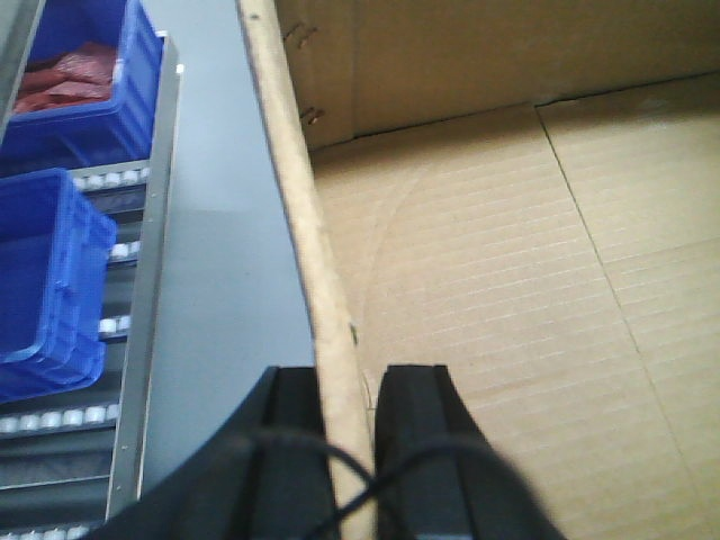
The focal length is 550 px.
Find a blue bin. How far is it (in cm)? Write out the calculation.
Location: (36, 362)
Endpoints: (58, 169), (58, 390)
Size in pixels = 390 - 169 = 221 px
True size ≈ 35.1 cm
Depth = focal length × true size / size in pixels = 550 × 35.1 / 221 = 87.4 cm
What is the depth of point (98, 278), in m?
0.939
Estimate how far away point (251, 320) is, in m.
1.050
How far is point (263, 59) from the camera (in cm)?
13.2
